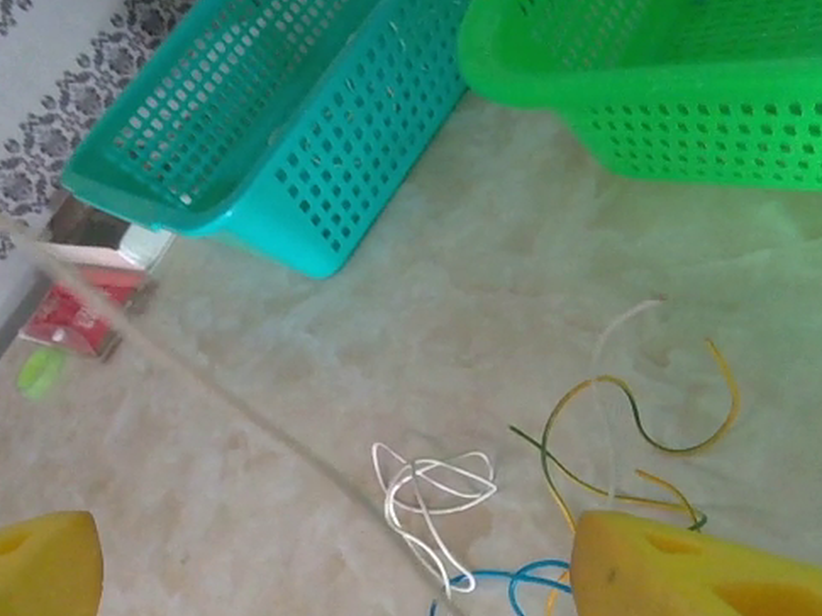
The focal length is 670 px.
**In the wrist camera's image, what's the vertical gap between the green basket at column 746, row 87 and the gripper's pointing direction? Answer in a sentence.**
Aligning the fingers with the green basket at column 746, row 87, as seen in the wrist camera, takes a vertical move of 4.2 centimeters up.

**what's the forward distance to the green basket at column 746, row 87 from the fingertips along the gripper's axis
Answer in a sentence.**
Ignoring sideways offset, the green basket at column 746, row 87 is ahead of the fingertips along the approach axis by 13.7 centimeters.

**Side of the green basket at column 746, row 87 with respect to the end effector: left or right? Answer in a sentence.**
Relative to the gripper, the green basket at column 746, row 87 is on the right.

